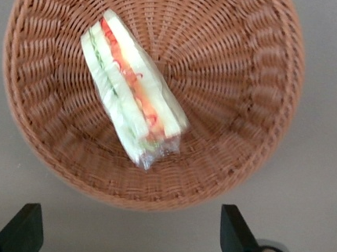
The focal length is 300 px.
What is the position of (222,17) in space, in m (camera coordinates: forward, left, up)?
(0.317, -0.057, 0.115)

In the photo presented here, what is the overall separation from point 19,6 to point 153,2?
0.429ft

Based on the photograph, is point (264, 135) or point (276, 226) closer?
point (264, 135)

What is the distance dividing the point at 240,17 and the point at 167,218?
0.267 m

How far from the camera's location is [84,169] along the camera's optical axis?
34.1 centimetres

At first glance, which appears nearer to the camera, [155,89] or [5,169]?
[155,89]

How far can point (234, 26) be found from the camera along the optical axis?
1.054ft

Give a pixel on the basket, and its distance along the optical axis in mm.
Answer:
(60, 154), 330 mm

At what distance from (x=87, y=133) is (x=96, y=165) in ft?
0.130

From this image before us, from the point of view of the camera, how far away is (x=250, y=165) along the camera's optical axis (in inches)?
12.81

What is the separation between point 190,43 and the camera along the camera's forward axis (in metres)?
0.325

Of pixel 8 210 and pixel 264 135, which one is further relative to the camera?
pixel 8 210

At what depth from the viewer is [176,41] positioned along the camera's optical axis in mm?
323

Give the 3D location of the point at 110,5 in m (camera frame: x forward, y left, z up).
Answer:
(0.310, 0.060, 0.127)

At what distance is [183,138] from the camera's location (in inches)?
14.30

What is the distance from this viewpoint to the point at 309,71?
35.5 centimetres

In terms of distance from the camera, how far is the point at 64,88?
33.7 cm

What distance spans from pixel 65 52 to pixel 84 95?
0.168 ft
